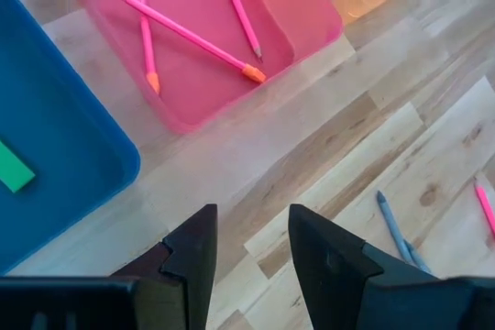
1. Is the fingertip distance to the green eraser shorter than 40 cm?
Yes
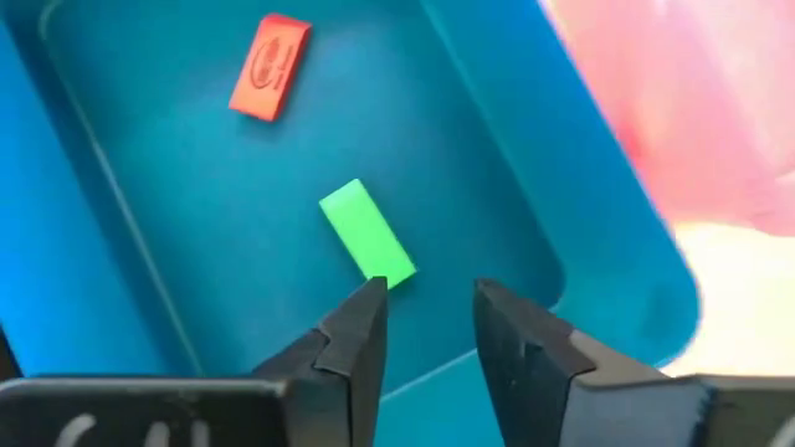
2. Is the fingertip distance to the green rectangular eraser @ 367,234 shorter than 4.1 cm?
No
